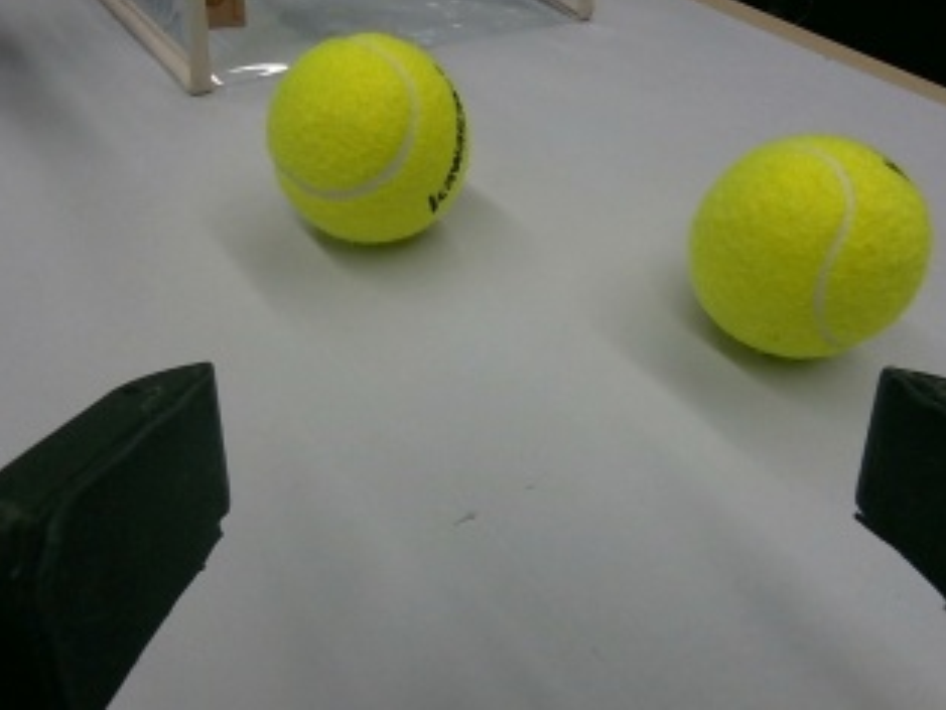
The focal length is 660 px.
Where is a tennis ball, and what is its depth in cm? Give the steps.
Position in the image: (808, 225)
Endpoints: (729, 167), (888, 325)
Size in pixels = √((888 - 729)² + (325 - 167)²) = 224 px
Actual size ≈ 6.2 cm
Depth = focal length × actual size / size in pixels = 660 × 6.2 / 224 = 18.3 cm
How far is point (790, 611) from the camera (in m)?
0.15
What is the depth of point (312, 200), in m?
0.20
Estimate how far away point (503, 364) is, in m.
0.20
